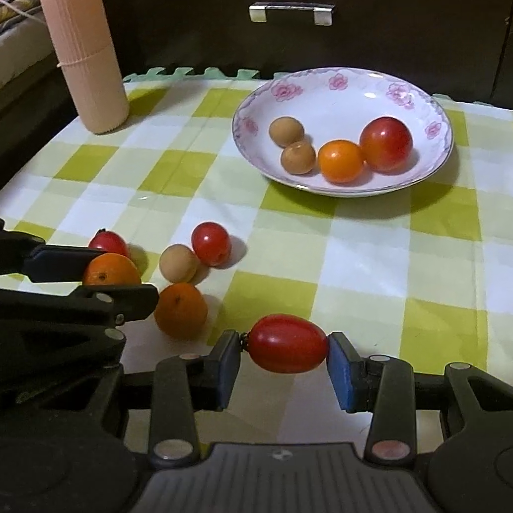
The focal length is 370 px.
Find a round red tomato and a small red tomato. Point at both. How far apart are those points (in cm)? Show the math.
Round red tomato: pixel (387, 143), depth ~ 25.4 cm
Small red tomato: pixel (282, 342), depth ~ 13.5 cm
Offset across the image ~ 13.8 cm
Depth offset = 25.4 - 13.5 = 11.9 cm
Straight-line distance = sqrt(offset across the image**2 + depth offset**2) = sqrt(13.8**2 + 11.9**2) = 18.2 cm
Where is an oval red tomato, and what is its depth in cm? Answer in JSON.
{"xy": [105, 239], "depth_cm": 23.2}
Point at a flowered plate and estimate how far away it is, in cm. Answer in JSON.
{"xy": [334, 103], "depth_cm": 33.9}
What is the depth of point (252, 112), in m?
0.314
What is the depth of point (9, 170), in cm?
33.9
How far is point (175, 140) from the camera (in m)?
0.338
